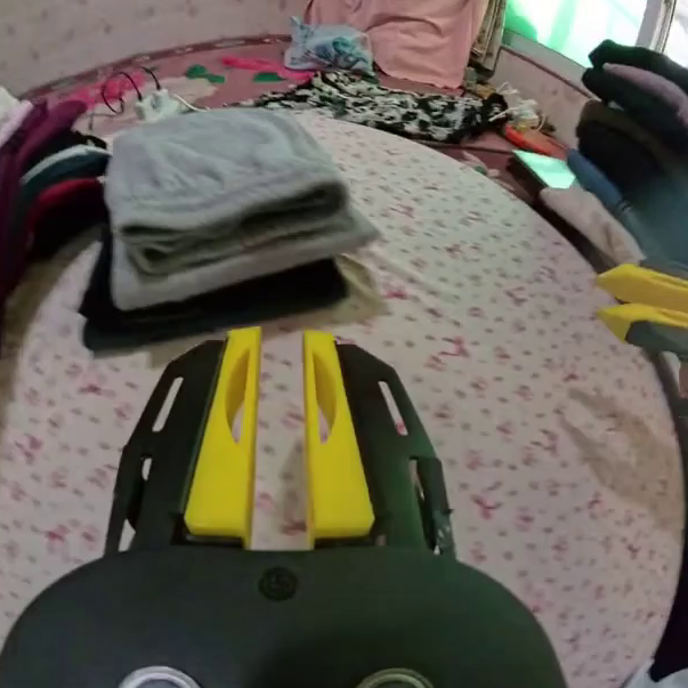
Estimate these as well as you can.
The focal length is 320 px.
**How far away does pixel (348, 524) sit from the point where this was shot, in centimetres? Format: JSON**
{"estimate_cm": 6.4}

**For pixel (466, 86) and pixel (199, 558), which is farther from the camera? Format: JSON**
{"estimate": "pixel (466, 86)"}

**Find the depth of pixel (315, 623). Give it in centimetres. Format: JSON**
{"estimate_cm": 4.1}

**Find the real distance, not the image one, between pixel (315, 623) and pixel (346, 565). Give it in centimetres. Format: JSON**
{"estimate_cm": 1.2}

**How far off is pixel (346, 565) from whoever took this picture, in centimetres? Format: JSON**
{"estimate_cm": 5.0}

**Please identify which of pixel (283, 607) and pixel (324, 525) is nearest the camera. Format: JSON**
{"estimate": "pixel (283, 607)"}

